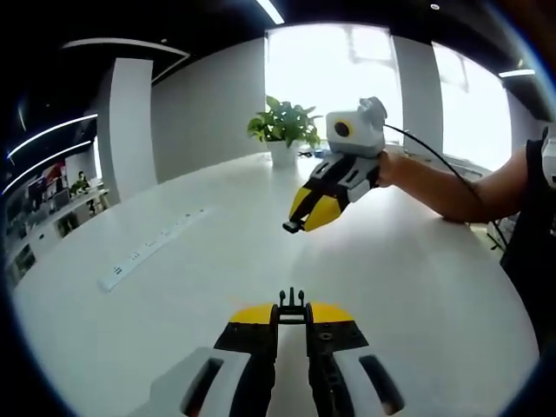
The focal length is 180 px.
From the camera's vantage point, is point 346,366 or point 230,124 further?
point 230,124

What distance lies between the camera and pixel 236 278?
0.20 m

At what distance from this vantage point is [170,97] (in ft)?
7.02

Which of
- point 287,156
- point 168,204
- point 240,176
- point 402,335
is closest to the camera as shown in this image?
point 402,335

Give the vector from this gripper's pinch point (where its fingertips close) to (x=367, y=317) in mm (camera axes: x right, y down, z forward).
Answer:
(77, 39, 15)

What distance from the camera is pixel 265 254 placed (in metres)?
0.24

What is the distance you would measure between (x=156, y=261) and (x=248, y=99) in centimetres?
245.0

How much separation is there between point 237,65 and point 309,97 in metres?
1.14

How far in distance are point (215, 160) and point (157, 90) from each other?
6.548 feet

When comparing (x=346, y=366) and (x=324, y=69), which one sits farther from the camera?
(x=324, y=69)

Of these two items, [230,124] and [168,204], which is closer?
[168,204]

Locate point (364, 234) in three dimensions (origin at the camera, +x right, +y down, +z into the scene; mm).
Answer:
(124, 23, 275)

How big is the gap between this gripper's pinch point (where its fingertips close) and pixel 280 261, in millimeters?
103

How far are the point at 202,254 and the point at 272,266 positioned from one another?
0.10m

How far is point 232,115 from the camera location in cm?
215.0

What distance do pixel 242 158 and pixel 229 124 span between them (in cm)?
123.1

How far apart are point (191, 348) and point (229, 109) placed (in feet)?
8.76

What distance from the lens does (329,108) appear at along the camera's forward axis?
1.91 metres

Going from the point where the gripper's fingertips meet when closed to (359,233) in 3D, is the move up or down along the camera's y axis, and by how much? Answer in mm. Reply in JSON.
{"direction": "up", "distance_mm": 29}

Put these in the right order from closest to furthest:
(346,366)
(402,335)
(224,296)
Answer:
(346,366)
(402,335)
(224,296)

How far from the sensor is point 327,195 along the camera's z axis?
0.702 ft

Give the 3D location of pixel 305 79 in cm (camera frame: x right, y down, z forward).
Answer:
(23.5, -176.0, 181.5)

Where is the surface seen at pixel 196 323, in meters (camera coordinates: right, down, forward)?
(-0.084, 0.097, 0.138)

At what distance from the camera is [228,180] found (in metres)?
0.67

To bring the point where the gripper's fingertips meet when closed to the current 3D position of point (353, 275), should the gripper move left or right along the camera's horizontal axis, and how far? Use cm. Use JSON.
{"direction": "right", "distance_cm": 7.8}

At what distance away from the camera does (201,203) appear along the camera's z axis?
43.8 cm

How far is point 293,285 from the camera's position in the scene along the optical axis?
7.38 inches
